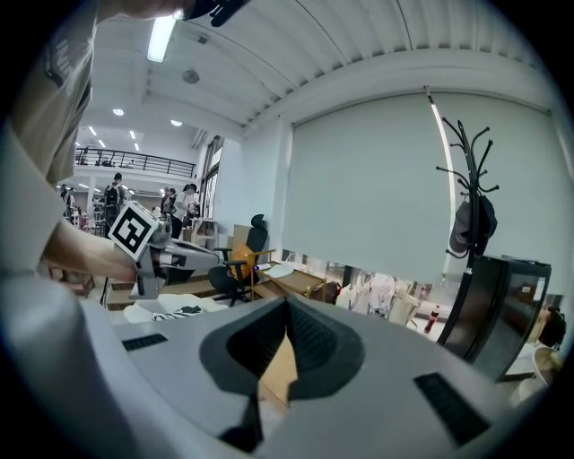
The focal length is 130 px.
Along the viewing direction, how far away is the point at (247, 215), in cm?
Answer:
about 211.3 cm
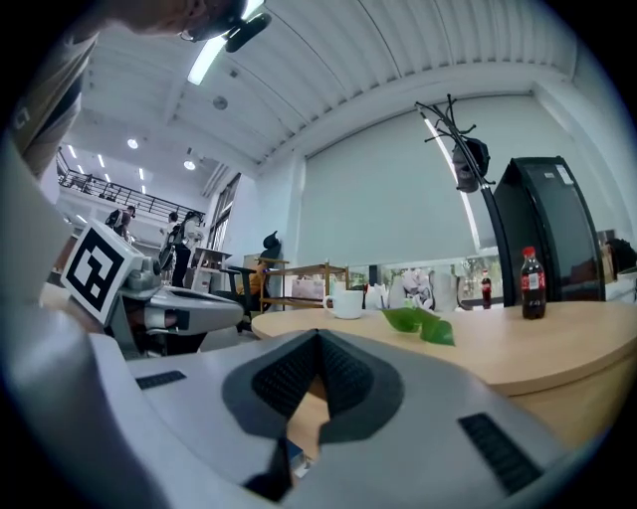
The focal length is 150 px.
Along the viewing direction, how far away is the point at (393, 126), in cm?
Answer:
about 138.8 cm
